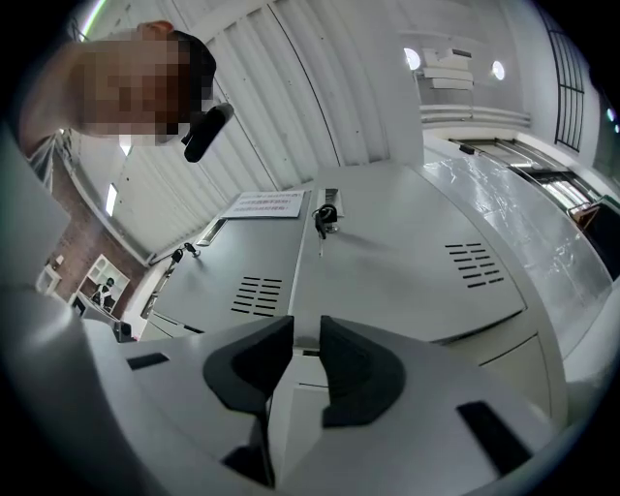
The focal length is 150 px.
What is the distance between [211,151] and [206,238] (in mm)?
1652

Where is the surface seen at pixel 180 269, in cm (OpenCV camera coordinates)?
(-27.4, 5.2, 25.1)

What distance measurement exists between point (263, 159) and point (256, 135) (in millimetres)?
261

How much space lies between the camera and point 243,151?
1319 mm

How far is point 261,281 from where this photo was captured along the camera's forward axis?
0.231 meters

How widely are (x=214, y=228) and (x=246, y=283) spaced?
0.211 meters

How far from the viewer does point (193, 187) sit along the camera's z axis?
1.615 m

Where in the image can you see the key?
(323, 222)

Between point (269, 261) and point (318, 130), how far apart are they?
1.431 metres

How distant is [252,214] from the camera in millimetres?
367

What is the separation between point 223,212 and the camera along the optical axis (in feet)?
1.281

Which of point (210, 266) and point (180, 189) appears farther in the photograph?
point (180, 189)

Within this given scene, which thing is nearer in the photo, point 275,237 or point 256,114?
point 275,237

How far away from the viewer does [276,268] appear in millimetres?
247

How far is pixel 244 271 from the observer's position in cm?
24.6

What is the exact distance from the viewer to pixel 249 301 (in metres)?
0.206

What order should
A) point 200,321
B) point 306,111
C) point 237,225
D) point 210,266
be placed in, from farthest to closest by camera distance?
point 306,111
point 237,225
point 210,266
point 200,321

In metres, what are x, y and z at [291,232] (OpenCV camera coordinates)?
(-0.040, -0.026, 0.311)
